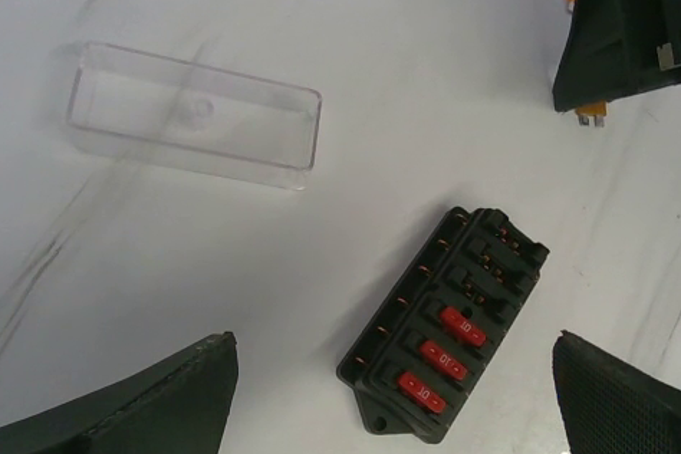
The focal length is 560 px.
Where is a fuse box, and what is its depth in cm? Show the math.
Position in the image: (444, 322)
Endpoints: (370, 429), (514, 227)
Size in the image = √((514 - 370)² + (429 - 227)²) = 248 px
Real size ≈ 10.4 cm
Distance = focal length × real size / size in the image = 560 × 10.4 / 248 = 23.5 cm
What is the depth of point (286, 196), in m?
0.244
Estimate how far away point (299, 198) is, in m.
0.246
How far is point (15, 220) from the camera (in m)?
0.212
